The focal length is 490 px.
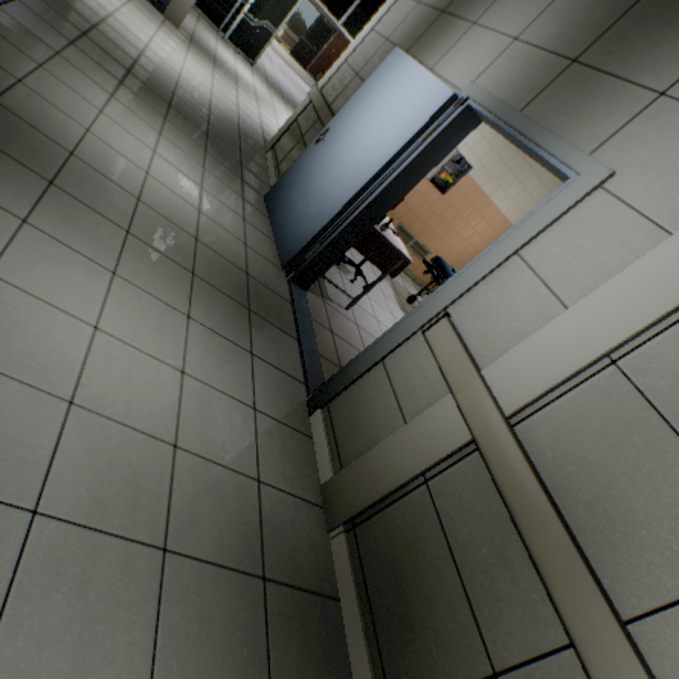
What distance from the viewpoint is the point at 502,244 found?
279cm

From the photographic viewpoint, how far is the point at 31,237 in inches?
93.3

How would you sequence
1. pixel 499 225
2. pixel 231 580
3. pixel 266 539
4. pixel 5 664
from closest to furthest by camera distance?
pixel 5 664 < pixel 231 580 < pixel 266 539 < pixel 499 225

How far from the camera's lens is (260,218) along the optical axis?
5.10 meters

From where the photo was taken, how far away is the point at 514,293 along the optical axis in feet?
8.51

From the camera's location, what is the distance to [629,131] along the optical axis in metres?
2.59

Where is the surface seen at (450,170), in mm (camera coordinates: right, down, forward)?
(1718, -2656, 7834)

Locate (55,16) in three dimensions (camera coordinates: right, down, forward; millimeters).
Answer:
(-2734, -3103, 4515)

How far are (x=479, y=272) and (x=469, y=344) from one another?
447 millimetres

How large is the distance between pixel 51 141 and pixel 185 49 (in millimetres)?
5687

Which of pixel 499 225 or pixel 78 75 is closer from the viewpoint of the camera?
pixel 78 75

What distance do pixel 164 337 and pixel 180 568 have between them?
1.26 m

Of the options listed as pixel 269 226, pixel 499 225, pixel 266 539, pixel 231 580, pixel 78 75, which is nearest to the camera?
pixel 231 580

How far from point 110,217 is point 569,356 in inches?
107

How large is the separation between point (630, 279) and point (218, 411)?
2.04 metres

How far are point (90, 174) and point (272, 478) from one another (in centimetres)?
234

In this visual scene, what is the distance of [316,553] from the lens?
2476 millimetres

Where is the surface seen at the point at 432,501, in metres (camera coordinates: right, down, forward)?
(0.43, 0.76, 2.33)

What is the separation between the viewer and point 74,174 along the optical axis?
3.02 meters

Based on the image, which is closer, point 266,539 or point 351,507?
point 266,539

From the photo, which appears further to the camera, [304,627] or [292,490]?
[292,490]

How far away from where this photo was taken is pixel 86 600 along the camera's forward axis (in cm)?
151

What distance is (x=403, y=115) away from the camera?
4.22m
